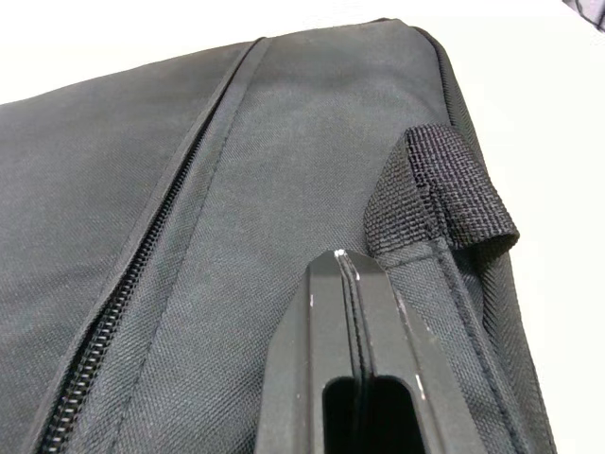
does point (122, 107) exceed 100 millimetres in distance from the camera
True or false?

true

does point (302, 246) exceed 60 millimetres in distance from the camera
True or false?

true

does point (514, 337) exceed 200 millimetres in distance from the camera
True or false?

false

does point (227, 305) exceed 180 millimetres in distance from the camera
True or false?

false

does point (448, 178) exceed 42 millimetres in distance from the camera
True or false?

true

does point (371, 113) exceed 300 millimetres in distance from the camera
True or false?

false

